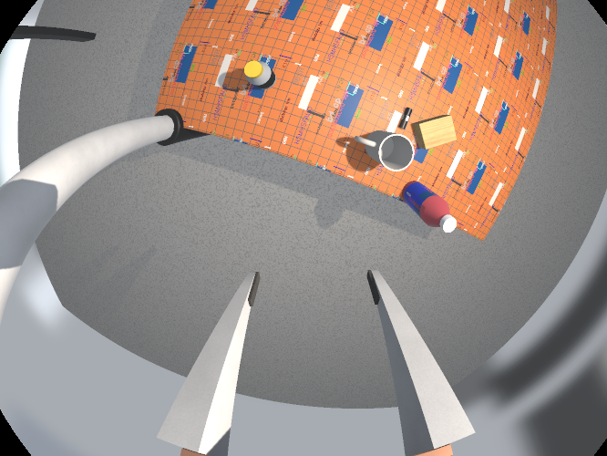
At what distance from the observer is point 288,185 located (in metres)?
1.468

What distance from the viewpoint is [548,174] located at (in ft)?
4.028

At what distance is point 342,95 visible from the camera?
0.403 metres

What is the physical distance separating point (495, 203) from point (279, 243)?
1.416 meters

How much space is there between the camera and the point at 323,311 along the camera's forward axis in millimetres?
2014

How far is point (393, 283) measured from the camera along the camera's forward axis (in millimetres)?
1836

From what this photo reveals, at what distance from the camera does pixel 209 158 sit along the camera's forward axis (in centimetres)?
138.7

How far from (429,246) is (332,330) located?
129.1 cm

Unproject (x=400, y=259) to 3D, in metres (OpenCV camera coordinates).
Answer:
(0.800, 0.259, 1.716)

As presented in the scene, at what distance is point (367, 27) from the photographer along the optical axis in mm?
325

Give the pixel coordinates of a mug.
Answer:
[390, 150]

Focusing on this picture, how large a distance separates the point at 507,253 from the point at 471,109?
2.240 m

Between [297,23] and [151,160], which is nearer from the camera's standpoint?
[297,23]

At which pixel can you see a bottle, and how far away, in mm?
[260, 75], 308 mm

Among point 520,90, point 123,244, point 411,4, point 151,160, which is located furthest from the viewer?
point 123,244

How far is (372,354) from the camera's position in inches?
94.54

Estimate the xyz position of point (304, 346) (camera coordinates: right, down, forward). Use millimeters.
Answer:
(6, 1344, 2308)

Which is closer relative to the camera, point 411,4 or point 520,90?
point 411,4

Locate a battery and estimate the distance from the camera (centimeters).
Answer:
(406, 118), 40.3 centimeters

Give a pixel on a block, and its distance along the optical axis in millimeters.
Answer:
[435,131], 390 millimeters

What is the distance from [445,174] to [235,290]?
74.40 inches
